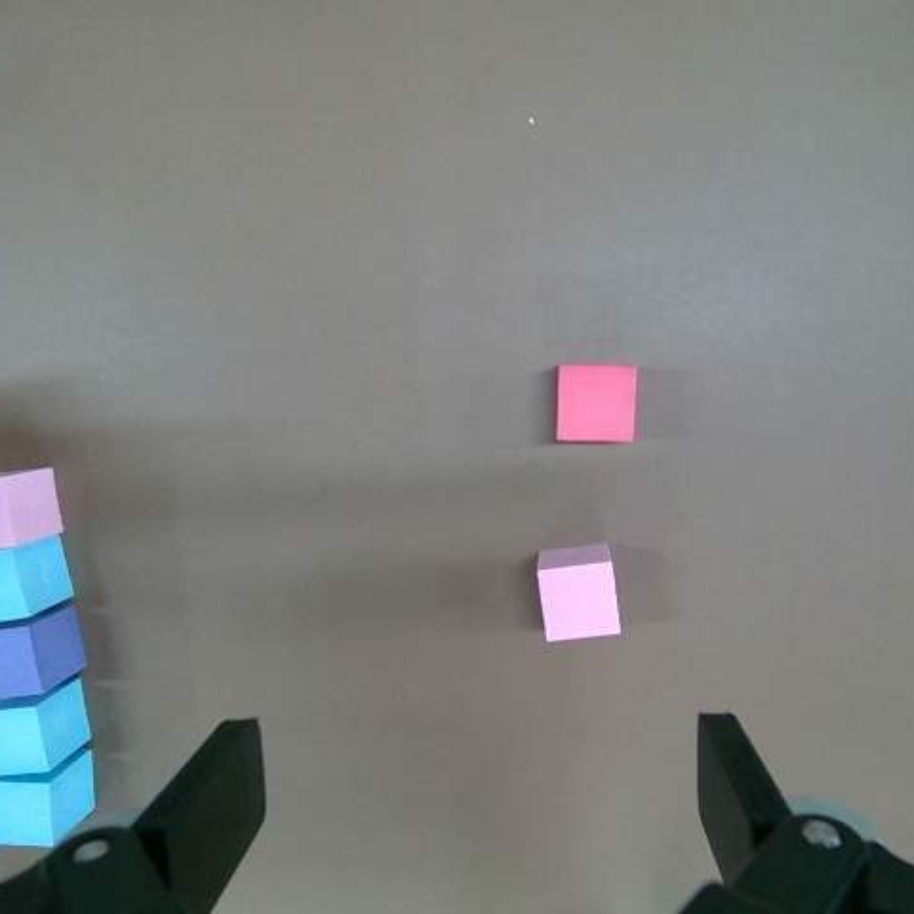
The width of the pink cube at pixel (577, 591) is 5.8 centimetres.
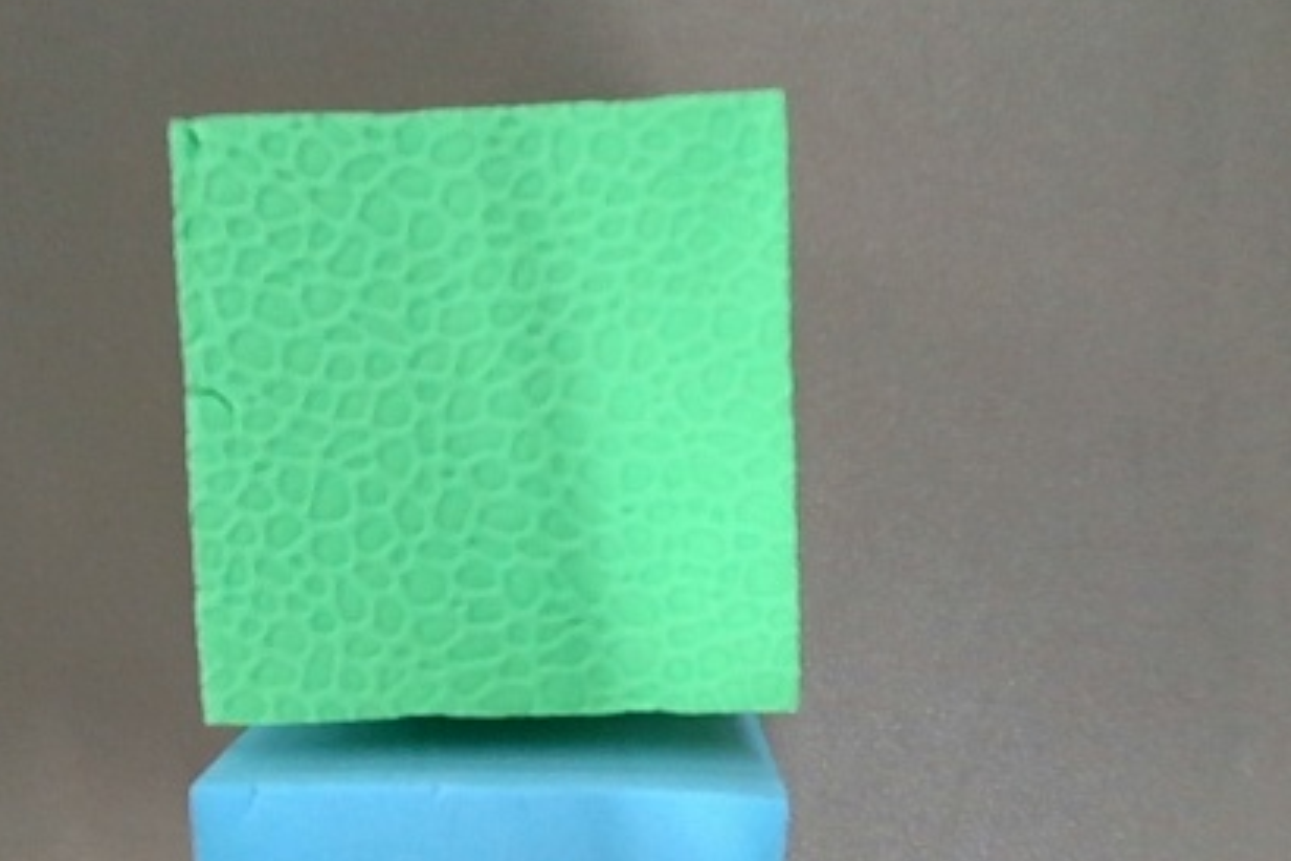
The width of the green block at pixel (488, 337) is 5.8 centimetres.
